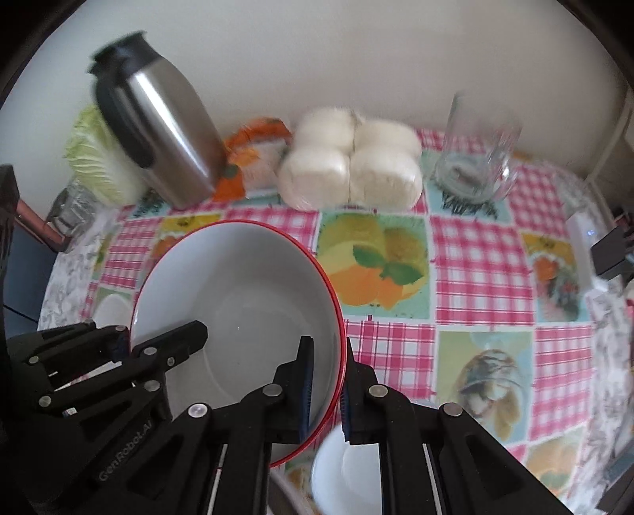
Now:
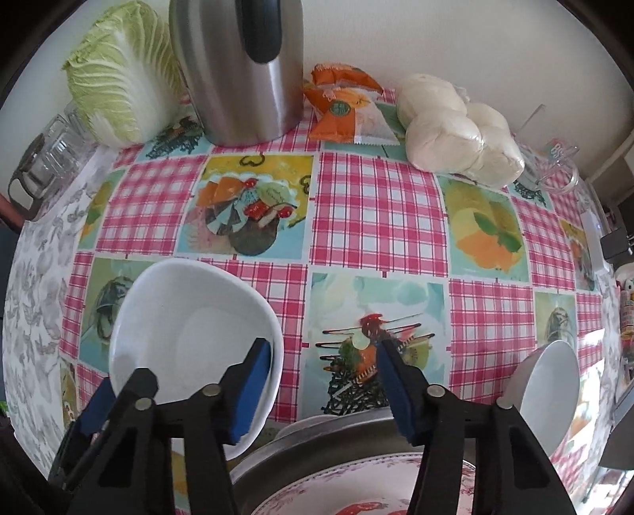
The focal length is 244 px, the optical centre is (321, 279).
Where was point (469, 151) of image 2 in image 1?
[333, 183]
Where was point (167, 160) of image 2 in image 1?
[143, 220]
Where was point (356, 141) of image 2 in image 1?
[247, 196]
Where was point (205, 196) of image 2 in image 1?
[155, 250]
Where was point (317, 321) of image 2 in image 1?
hidden
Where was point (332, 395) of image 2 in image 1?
hidden
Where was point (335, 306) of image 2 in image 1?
hidden
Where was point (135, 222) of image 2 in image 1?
[120, 265]
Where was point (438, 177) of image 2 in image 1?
[324, 214]
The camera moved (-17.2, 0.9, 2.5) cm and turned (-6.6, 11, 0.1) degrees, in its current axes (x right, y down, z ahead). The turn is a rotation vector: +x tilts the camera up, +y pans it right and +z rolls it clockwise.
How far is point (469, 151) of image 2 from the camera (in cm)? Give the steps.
Match in image 1: (333, 183)
Lens distortion: too large to triangulate
Depth ≈ 18.0 cm
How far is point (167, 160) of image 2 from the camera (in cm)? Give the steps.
Match in image 1: (143, 220)
Lens distortion: too large to triangulate
Depth ≈ 22.0 cm
